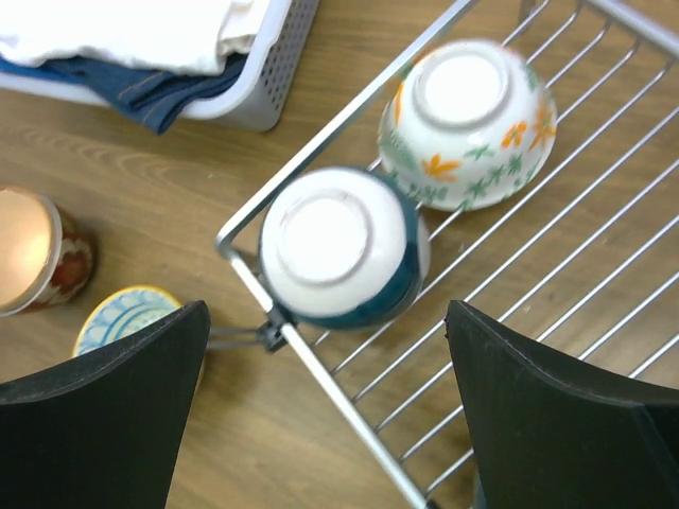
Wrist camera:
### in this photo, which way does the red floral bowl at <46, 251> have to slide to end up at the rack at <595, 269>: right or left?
right

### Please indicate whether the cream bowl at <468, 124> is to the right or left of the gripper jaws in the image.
right

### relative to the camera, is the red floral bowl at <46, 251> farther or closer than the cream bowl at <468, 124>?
farther

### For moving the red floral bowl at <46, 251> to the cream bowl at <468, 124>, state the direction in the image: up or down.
up

